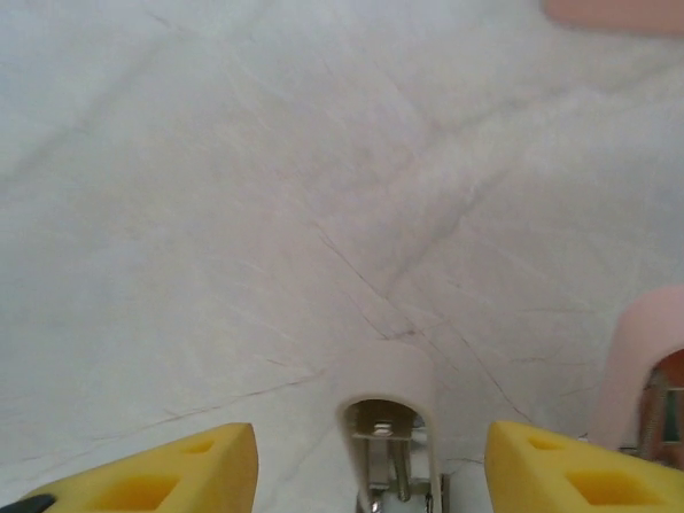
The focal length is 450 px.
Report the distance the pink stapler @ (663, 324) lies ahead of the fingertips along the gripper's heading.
8 mm.
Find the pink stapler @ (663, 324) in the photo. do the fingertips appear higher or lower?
Lower.
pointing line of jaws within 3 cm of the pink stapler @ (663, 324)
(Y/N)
N.
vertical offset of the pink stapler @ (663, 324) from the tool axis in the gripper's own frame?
Up: 25 mm.
